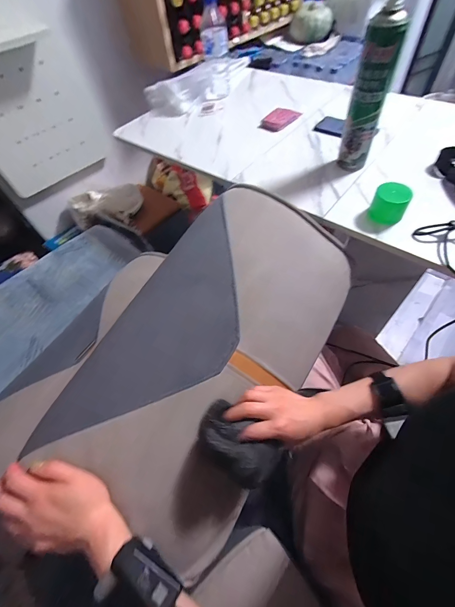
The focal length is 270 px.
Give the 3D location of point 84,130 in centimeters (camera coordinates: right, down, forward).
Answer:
(-53.0, -63.9, 104.3)

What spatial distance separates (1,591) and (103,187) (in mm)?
1265

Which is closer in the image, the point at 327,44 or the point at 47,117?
the point at 47,117

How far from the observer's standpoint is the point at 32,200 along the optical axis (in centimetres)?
107.2

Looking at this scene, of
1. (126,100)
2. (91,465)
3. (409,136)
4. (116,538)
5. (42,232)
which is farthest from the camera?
(42,232)

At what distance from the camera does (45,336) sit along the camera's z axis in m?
0.787

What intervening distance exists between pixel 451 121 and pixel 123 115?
3.553 feet

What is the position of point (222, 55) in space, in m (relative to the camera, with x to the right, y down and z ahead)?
(-0.013, -0.736, 0.822)

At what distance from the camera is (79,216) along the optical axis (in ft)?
3.708

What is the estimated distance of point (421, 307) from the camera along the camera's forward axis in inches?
44.97

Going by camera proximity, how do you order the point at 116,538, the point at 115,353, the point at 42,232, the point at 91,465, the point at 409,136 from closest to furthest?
1. the point at 116,538
2. the point at 91,465
3. the point at 115,353
4. the point at 409,136
5. the point at 42,232

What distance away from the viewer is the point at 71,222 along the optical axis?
115.6 centimetres

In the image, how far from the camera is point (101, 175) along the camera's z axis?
120.0 centimetres

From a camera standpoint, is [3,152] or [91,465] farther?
[3,152]

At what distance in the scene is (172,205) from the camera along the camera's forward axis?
1258 mm

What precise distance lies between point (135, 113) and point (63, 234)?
564mm

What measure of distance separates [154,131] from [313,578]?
40.09 inches

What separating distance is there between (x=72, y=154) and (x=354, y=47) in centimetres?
131.6

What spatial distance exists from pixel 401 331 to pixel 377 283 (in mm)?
411

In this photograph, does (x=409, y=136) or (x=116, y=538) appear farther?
(x=409, y=136)

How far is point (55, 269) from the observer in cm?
90.0

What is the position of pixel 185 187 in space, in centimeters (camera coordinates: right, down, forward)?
(-19.8, -55.2, 132.3)

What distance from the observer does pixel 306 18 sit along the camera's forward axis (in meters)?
1.153
